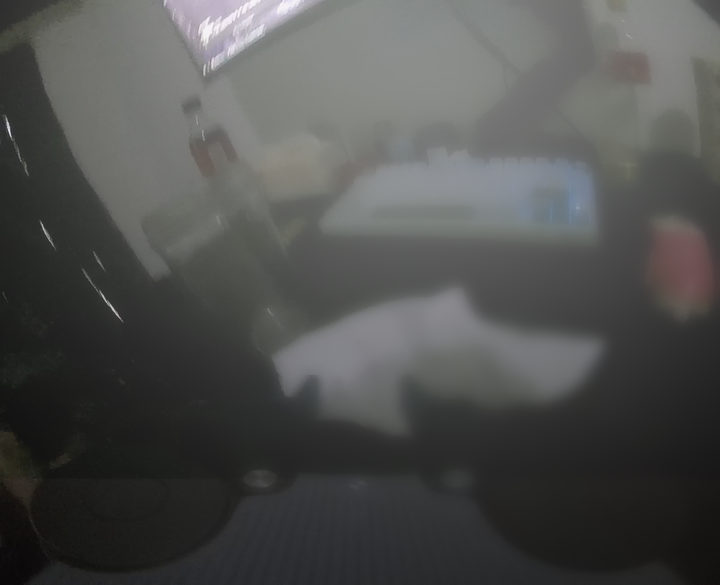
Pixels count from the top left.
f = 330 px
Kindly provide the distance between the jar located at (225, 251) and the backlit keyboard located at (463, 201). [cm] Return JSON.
{"value_cm": 23.5}
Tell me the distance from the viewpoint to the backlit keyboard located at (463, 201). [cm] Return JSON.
{"value_cm": 32.1}
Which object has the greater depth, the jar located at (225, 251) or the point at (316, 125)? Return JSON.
{"value": "point at (316, 125)"}
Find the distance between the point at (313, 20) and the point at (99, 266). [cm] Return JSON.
{"value_cm": 122.6}
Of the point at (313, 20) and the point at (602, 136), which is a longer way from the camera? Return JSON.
{"value": "point at (602, 136)"}
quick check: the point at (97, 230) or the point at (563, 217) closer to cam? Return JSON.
{"value": "point at (563, 217)"}
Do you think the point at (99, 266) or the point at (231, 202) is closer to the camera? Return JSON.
{"value": "point at (231, 202)"}
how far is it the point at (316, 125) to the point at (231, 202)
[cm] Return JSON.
{"value_cm": 54.0}
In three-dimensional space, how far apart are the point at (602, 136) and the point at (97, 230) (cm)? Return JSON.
{"value_cm": 150.1}
